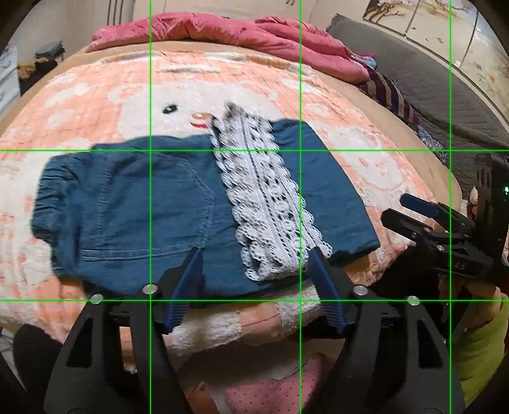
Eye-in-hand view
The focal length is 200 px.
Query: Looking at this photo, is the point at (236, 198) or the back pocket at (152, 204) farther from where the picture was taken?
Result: That would be the point at (236, 198).
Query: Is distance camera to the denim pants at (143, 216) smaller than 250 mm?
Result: yes
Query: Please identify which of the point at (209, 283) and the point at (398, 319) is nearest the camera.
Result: Going with the point at (398, 319).
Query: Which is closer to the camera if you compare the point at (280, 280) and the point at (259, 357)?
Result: The point at (280, 280), I think.
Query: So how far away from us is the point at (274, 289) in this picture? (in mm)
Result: Maybe 159 mm.
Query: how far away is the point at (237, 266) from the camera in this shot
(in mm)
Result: It's about 154 mm away.
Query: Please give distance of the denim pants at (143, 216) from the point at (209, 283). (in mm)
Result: I'd say 75 mm.
